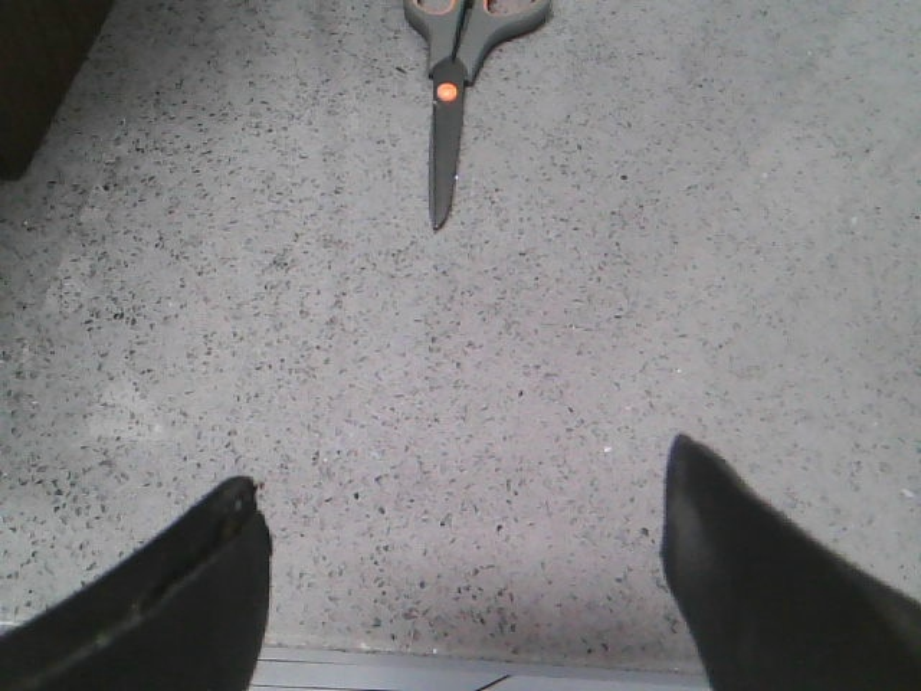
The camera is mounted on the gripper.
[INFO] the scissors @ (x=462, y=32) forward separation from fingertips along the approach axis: 31 cm
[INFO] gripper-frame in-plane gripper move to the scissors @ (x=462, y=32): Left by 0 cm, up by 9 cm
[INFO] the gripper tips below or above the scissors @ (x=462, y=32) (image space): Below
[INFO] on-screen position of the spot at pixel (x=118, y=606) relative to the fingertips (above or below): Below
